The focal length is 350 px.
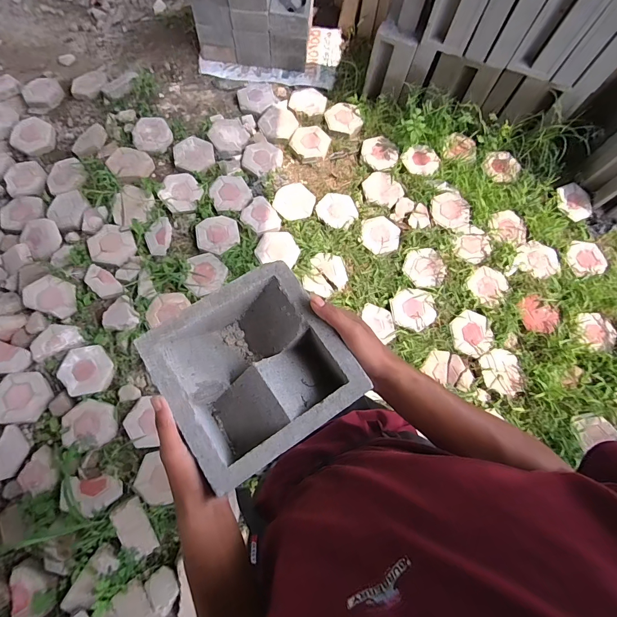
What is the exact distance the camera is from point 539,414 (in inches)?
58.21

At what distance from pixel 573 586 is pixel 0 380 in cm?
189.4

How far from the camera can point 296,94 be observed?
1944 mm

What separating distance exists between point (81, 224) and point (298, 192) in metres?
1.06

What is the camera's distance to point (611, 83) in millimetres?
1479

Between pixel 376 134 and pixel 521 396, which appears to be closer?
pixel 521 396

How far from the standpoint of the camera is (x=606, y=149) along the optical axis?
1678 millimetres

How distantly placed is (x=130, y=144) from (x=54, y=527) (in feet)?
5.58

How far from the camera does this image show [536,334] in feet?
5.25

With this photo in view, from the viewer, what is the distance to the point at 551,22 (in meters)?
1.37

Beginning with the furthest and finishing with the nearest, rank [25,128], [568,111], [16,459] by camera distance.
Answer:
[25,128]
[568,111]
[16,459]

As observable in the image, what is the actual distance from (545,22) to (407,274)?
111.7 centimetres

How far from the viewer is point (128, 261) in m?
1.62

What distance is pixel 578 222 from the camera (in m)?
1.78

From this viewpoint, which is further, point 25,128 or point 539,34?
point 25,128

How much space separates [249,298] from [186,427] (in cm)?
16.2

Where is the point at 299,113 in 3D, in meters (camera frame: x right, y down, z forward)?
(-0.048, -1.061, 1.892)

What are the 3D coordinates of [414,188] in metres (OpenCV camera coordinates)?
(0.540, -0.615, 1.774)

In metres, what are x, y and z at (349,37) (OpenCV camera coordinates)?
(0.243, -1.617, 2.068)

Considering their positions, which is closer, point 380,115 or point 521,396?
point 521,396

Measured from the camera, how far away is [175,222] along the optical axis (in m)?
1.70

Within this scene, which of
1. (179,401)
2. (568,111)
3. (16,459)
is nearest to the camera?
(179,401)

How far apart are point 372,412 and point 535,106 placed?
182.0cm
